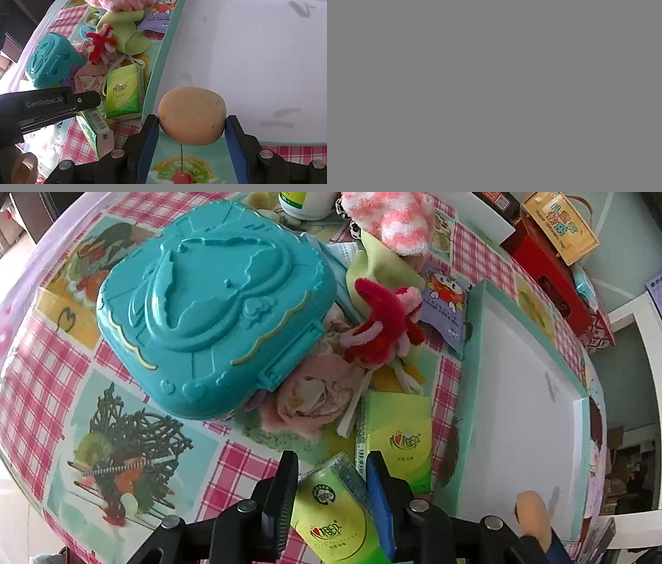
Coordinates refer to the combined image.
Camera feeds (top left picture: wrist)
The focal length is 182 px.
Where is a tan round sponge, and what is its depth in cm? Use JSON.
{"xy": [192, 115], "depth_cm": 11.0}
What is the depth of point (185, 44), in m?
0.231
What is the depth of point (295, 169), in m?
0.067
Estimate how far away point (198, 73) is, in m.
0.205
